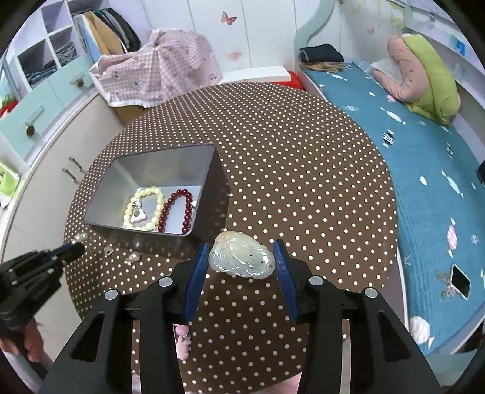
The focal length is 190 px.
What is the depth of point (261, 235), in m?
0.184
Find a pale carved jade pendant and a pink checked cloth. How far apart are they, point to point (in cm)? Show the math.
Pale carved jade pendant: pixel (241, 257), depth ≈ 11.3 cm
Pink checked cloth: pixel (157, 70), depth ≈ 67.8 cm
Offset across the image ≈ 77.8 cm
Depth offset = 67.8 - 11.3 = 56.5 cm
Distance = √(offset across the image² + depth offset²) = √(77.8² + 56.5²) = 96.2 cm
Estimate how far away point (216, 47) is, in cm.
114.4
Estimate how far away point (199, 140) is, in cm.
28.8
